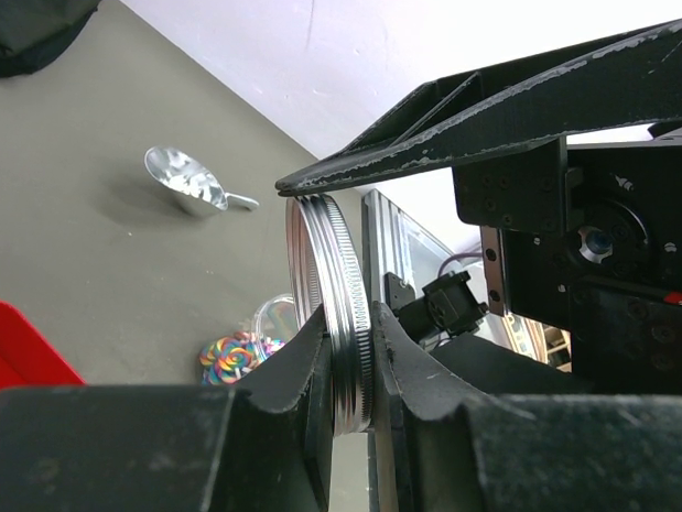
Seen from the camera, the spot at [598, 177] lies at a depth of 0.140m.
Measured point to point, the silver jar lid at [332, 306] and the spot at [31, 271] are 0.324m apart.
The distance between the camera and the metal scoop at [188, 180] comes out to 0.446m.
